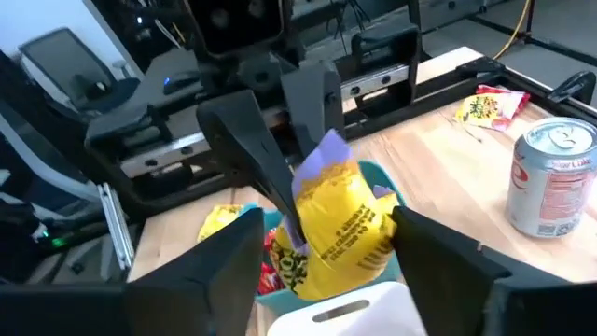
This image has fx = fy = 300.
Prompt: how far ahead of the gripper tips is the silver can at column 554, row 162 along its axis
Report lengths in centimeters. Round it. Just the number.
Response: 15

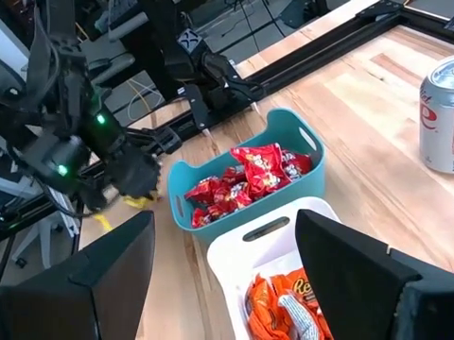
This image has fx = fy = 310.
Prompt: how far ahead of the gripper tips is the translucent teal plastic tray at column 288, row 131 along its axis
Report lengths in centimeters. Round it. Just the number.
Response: 34

